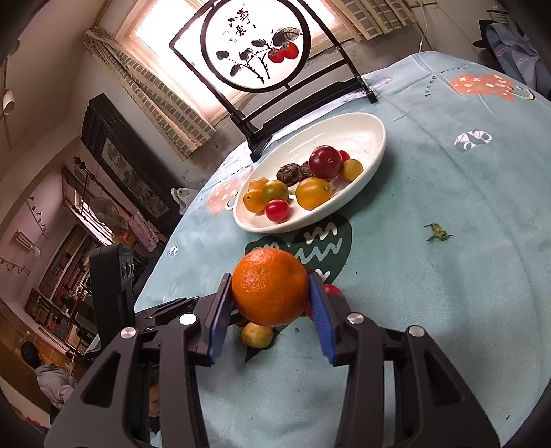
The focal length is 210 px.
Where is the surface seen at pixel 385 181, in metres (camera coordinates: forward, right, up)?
(0.209, 0.125, 0.048)

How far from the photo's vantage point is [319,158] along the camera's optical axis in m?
0.220

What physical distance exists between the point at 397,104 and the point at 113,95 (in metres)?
1.930

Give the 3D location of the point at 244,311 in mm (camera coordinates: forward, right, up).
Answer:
(103, -15, -44)

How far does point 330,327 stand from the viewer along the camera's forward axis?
0.073 metres

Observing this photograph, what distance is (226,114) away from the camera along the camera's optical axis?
1.180 metres

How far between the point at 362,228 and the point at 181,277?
33.4cm

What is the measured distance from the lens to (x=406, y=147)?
21.4 cm

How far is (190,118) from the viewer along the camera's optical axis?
3.722ft

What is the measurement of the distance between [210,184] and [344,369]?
2.090 feet

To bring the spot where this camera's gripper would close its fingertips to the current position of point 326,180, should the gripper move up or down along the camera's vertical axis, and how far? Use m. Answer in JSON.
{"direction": "up", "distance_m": 0.086}

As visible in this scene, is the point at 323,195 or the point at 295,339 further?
the point at 323,195

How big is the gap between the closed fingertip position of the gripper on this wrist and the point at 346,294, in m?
0.070

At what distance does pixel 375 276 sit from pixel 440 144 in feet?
0.556

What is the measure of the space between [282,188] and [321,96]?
34.6cm

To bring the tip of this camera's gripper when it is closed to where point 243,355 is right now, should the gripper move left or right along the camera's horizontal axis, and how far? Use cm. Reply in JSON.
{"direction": "left", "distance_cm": 2.9}

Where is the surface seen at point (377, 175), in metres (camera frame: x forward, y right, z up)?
(0.222, 0.123, 0.057)

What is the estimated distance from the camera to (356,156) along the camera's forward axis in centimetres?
26.2

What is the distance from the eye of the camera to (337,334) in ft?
0.228

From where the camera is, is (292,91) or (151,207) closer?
(292,91)

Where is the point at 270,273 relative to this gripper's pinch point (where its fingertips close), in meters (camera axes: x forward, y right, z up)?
(-0.028, -0.002, 0.013)

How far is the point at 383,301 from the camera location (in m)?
0.133

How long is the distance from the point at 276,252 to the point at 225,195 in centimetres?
40.9

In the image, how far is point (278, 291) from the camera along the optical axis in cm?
9.8

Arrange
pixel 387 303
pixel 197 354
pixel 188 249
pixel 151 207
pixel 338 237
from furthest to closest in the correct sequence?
pixel 151 207
pixel 188 249
pixel 338 237
pixel 387 303
pixel 197 354

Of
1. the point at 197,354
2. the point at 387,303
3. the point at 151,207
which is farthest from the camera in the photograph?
the point at 151,207

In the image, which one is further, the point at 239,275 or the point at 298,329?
the point at 298,329
